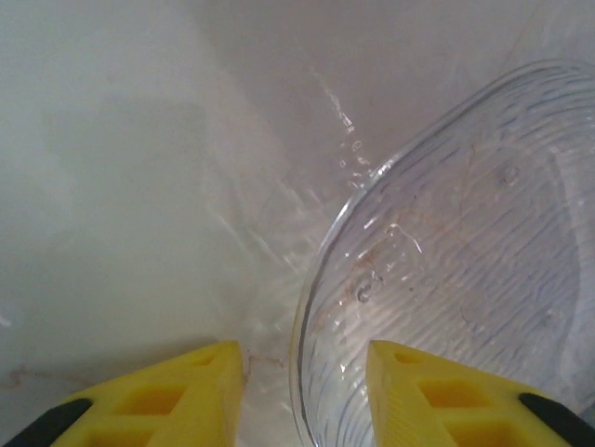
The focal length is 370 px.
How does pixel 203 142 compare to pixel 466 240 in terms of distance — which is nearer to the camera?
pixel 203 142

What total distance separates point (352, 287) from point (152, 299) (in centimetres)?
5.3

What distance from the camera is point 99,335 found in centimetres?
8.1

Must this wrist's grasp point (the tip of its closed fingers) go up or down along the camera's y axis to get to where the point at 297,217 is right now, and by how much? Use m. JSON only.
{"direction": "up", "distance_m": 0.036}

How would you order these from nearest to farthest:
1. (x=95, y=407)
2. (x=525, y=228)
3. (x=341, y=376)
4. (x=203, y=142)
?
1. (x=95, y=407)
2. (x=203, y=142)
3. (x=341, y=376)
4. (x=525, y=228)

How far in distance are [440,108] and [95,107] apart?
0.090 m

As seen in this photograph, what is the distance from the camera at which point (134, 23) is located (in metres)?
0.073

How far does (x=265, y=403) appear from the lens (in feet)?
0.330

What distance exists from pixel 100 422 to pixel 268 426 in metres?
0.056

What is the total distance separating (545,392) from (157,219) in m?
0.170

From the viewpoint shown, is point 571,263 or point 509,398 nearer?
point 509,398

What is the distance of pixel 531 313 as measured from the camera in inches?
5.51

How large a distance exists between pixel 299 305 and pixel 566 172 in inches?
4.43

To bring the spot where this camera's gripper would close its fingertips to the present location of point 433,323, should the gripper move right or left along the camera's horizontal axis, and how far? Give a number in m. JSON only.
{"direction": "right", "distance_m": 0.043}

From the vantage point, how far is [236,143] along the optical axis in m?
0.085

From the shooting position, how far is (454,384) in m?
0.071

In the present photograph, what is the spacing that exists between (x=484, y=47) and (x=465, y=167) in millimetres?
36

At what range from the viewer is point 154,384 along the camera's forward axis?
71 mm

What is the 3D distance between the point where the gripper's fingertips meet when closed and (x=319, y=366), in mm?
14

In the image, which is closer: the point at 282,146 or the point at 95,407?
the point at 95,407

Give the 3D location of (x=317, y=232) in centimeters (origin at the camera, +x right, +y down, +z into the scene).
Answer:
(0.5, 0.2, 9.8)

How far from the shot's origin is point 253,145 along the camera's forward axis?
8.7 centimetres

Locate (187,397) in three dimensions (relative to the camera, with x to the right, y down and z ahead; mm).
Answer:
(-20, 31, 65)

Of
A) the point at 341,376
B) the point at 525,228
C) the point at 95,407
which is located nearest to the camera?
the point at 95,407

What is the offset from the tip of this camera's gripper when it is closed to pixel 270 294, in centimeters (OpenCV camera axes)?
(-0.9, -1.6, 0.2)

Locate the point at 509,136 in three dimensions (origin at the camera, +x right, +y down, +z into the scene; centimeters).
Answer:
(7.0, -2.9, 12.0)

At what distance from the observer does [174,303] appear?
86 millimetres
